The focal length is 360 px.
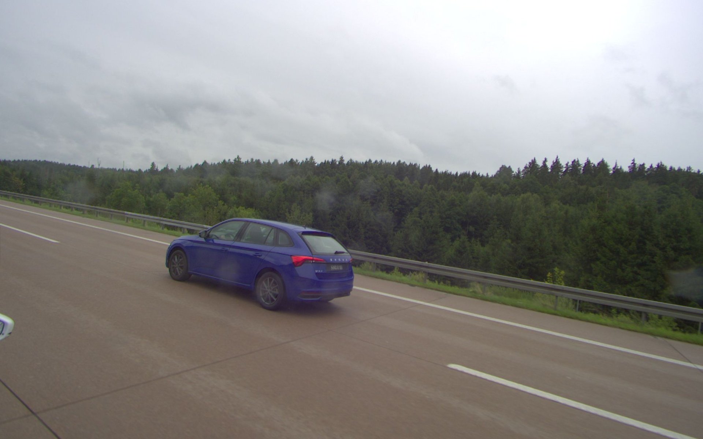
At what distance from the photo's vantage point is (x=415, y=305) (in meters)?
8.45

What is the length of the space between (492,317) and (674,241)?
36862 mm

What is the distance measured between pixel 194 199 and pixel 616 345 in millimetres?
67311

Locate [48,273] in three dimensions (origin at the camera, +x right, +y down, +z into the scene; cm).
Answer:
(-555, 77, 660)

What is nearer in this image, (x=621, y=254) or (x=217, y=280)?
(x=217, y=280)

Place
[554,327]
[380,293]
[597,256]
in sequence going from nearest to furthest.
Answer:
[380,293]
[554,327]
[597,256]

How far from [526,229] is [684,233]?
16.5 meters

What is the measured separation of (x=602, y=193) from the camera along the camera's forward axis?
142 ft

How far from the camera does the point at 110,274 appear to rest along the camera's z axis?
24.0 feet

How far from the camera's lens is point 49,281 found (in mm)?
6029

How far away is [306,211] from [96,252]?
5136 cm

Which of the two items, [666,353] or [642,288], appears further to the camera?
[642,288]

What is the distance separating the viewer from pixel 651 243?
35.5 meters

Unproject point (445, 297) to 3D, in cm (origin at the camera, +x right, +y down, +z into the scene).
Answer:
(259, 185, 1014)

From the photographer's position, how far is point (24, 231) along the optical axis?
12.4m

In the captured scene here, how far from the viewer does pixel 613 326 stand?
915 cm

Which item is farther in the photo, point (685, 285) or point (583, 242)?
point (583, 242)

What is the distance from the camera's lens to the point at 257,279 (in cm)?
625

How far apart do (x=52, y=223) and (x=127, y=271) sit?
12340mm

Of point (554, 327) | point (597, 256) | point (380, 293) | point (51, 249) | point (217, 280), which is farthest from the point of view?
point (597, 256)

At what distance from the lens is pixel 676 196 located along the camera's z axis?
114ft

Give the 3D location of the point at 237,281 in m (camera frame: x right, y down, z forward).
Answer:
(-2.09, 0.90, 6.53)

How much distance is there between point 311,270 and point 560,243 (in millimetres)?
69757
